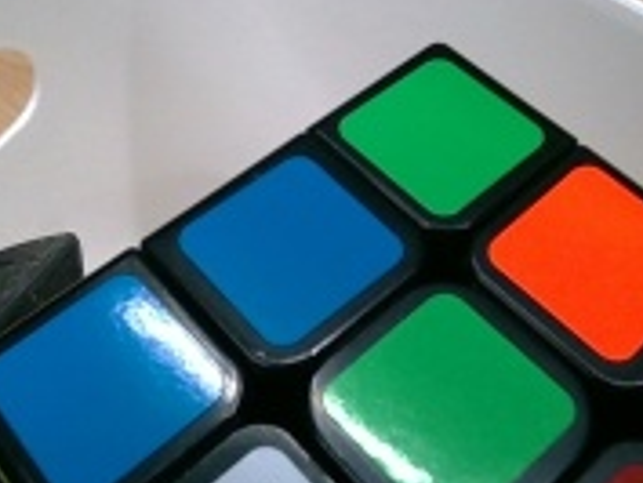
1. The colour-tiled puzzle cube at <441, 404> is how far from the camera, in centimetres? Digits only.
6.7
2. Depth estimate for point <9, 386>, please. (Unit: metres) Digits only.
0.069
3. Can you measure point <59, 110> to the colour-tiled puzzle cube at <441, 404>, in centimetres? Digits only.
15.6
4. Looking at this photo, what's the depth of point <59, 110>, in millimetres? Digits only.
196
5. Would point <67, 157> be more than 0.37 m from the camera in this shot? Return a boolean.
False
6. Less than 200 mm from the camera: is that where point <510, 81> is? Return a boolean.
True
